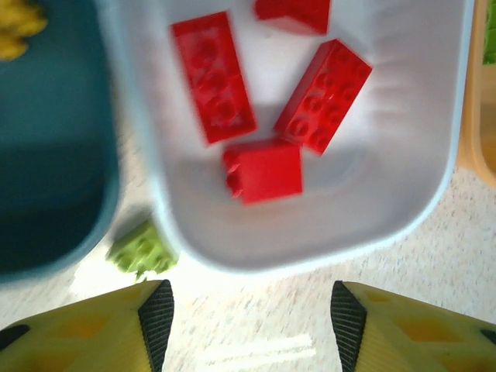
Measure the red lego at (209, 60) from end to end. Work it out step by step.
Physical span ~ 6.2 cm
Edges: (198, 18), (230, 137)
Span in pixels = sqrt((230 - 198)**2 + (137 - 18)**2) = 123 px
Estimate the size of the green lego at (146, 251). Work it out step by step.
Physical span ~ 3.0 cm
Edges: (121, 270), (162, 241)
Span in pixels = sqrt((162 - 121)**2 + (270 - 241)**2) = 50 px
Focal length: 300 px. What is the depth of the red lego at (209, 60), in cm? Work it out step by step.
Distance from the camera = focal length * physical span / span in pixels = 300 * 6.2 / 123 = 15.1 cm
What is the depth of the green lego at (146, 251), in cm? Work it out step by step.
Distance from the camera = focal length * physical span / span in pixels = 300 * 3.0 / 50 = 18.0 cm
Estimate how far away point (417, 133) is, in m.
0.185
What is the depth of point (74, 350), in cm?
5.6
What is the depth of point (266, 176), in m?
0.173
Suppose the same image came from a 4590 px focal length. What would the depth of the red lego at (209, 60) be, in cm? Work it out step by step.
Distance from the camera = focal length * physical span / span in pixels = 4590 * 6.2 / 123 = 231.4 cm
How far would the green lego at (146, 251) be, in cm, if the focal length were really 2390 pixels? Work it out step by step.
Distance from the camera = focal length * physical span / span in pixels = 2390 * 3.0 / 50 = 143.4 cm
